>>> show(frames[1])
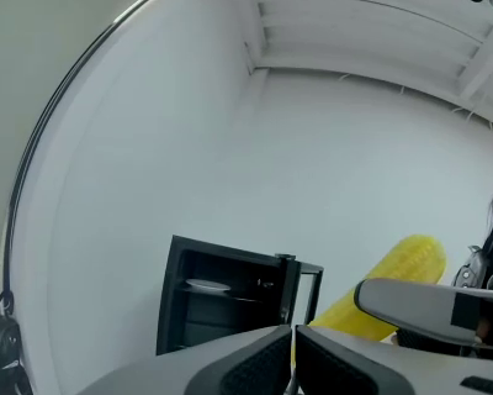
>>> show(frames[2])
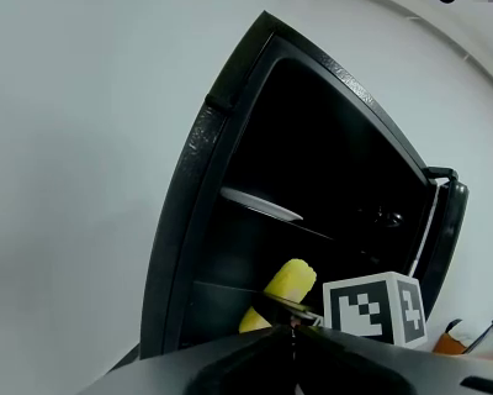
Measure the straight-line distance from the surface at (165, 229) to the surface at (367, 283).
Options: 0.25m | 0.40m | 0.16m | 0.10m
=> 0.16m
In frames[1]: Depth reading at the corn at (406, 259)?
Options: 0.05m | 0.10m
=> 0.10m
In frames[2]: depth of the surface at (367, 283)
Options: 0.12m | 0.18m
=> 0.12m
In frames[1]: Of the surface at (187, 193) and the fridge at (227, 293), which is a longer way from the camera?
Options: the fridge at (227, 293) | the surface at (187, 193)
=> the surface at (187, 193)
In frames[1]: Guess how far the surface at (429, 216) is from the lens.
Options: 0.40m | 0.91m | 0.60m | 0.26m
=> 0.91m
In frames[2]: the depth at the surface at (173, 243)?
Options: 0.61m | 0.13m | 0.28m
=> 0.13m
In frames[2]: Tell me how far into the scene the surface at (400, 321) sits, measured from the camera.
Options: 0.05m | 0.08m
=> 0.08m
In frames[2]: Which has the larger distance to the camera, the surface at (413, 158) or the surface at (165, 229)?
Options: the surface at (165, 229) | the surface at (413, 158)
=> the surface at (413, 158)
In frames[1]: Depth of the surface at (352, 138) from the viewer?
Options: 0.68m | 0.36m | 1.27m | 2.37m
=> 1.27m
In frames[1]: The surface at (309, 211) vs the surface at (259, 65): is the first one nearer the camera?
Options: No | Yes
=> Yes
